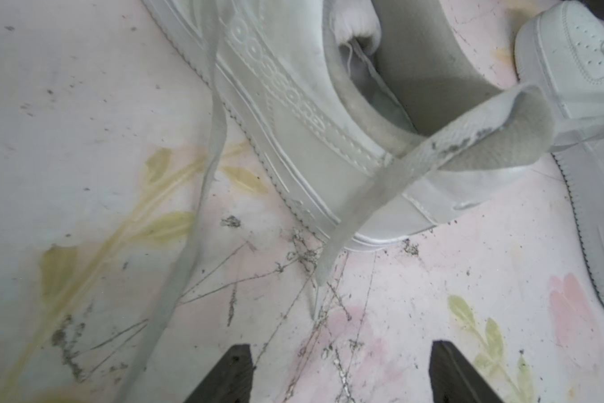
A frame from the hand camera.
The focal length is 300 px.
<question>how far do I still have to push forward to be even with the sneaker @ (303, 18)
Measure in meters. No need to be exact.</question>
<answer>0.05</answer>
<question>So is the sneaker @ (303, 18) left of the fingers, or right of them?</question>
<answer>left</answer>
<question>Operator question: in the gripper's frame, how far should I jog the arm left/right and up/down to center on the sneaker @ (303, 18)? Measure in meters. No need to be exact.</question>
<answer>0.01 left / 0.09 up</answer>
